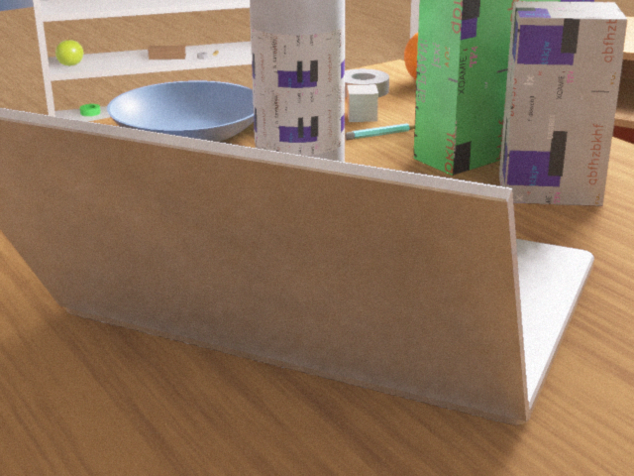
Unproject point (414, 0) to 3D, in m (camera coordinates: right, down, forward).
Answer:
(0.416, -1.012, 4.121)

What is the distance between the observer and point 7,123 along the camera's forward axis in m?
0.531

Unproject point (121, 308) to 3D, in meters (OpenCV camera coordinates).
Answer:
(-0.139, 0.050, 0.687)

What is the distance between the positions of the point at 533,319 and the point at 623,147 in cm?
41.6

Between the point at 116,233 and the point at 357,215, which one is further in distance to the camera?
the point at 116,233

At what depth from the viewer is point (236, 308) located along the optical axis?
61.7 centimetres

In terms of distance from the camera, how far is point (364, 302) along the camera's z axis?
548 millimetres

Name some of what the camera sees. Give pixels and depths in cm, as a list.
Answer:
- bowl (186,109): 113.1 cm
- pencil (378,131): 107.1 cm

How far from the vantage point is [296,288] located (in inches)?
22.18

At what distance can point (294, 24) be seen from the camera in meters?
0.858

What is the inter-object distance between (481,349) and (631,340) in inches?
7.85

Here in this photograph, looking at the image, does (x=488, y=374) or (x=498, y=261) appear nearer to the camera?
(x=498, y=261)

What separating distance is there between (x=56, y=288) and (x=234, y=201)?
9.65 inches

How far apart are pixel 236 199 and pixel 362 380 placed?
0.607 ft

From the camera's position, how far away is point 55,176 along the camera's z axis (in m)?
0.560

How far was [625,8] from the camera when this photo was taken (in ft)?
17.012

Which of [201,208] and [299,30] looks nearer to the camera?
[201,208]

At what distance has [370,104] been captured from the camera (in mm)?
1110
